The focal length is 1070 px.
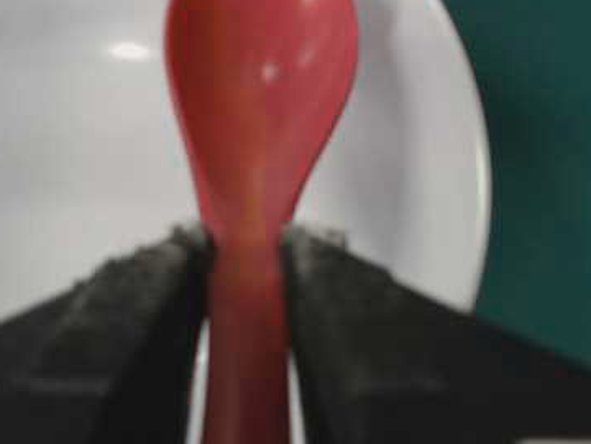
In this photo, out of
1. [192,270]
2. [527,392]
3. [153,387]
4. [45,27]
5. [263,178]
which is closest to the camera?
[527,392]

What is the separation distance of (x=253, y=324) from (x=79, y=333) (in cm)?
3.9

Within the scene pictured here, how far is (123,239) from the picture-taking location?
0.250 metres

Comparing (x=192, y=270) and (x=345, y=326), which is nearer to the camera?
(x=345, y=326)

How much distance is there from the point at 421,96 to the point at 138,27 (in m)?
0.074

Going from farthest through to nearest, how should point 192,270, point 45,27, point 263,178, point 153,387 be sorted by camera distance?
point 45,27
point 263,178
point 192,270
point 153,387

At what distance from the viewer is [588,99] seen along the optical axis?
0.276 meters

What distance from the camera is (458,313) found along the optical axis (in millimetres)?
108

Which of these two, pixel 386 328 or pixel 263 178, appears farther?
pixel 263 178

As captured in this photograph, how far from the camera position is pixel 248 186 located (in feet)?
0.539

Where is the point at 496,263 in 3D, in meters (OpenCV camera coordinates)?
(0.050, 0.010, 0.268)

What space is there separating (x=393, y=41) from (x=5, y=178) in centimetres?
9.6

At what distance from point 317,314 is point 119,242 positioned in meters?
0.148

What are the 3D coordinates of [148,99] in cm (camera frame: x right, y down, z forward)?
(-3.5, -2.9, 25.3)

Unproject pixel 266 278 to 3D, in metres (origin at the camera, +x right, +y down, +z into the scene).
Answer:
(-0.004, 0.008, 0.147)

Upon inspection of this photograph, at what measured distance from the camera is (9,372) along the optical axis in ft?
0.304

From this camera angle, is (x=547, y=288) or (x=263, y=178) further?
(x=547, y=288)

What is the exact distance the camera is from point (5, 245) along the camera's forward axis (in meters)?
0.245

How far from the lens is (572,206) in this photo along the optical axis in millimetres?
272

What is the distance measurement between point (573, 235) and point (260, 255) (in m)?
0.141

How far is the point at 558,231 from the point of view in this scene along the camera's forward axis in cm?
27.0

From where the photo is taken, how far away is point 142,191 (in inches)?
9.91
